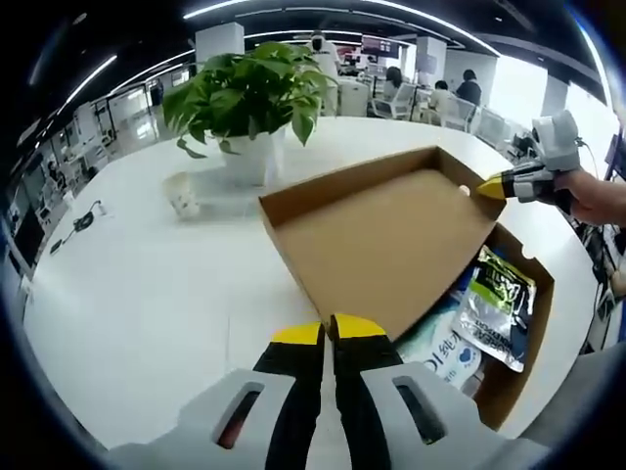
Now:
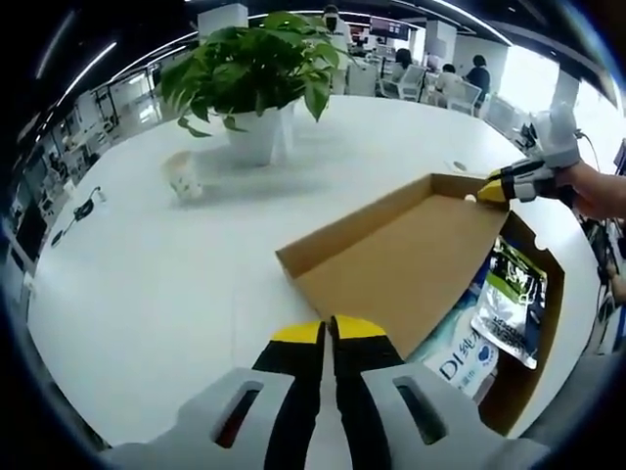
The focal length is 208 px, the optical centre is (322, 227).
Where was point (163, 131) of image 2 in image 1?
[161, 150]
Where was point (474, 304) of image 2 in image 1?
[456, 308]
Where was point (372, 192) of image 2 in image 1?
hidden
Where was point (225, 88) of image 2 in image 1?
[221, 114]
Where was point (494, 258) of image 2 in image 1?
[478, 268]
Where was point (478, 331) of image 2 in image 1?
[459, 333]
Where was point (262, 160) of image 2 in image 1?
[256, 180]
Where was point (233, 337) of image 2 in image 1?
[227, 343]
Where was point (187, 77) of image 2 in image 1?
[186, 102]
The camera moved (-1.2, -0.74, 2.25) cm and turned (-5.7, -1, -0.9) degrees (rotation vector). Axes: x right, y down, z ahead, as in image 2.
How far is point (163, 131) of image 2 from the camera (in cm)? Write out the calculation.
Match in image 1: (161, 150)
Lens distortion: too large to triangulate
Depth by eye ≈ 65.5 cm
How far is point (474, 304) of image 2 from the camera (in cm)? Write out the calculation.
Match in image 1: (456, 308)
Lens distortion: too large to triangulate
Depth by eye ≈ 15.6 cm
